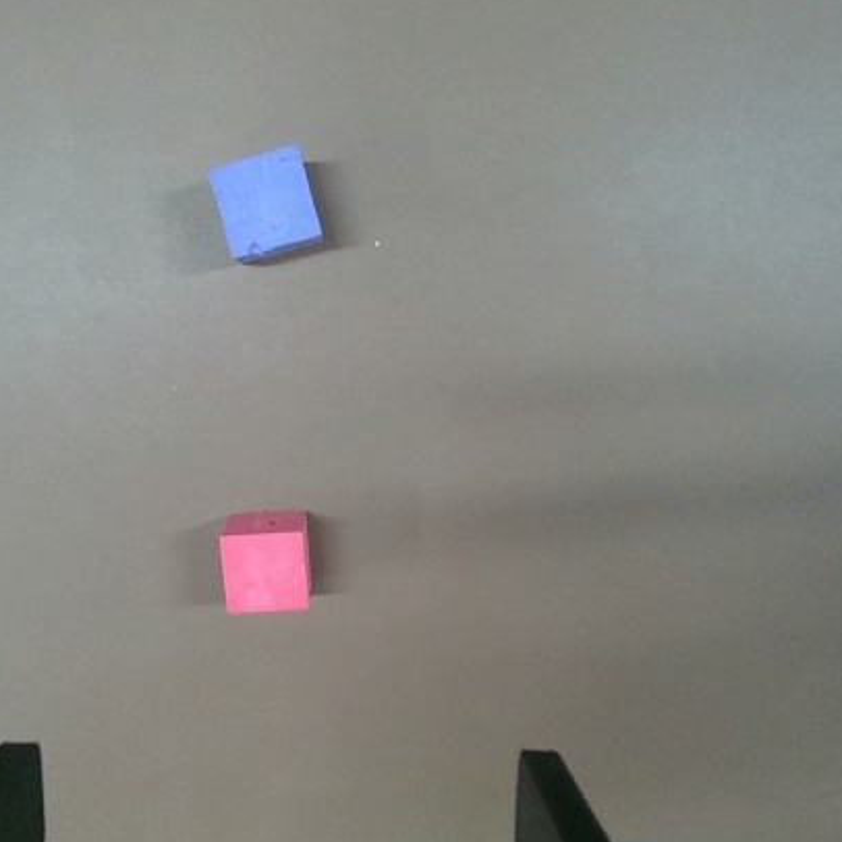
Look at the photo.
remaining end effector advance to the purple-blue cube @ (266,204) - 15 inches
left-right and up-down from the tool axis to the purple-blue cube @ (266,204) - 1 inch to the left, then 9 inches up
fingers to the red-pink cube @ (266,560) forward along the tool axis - 16 inches
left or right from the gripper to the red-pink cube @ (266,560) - left
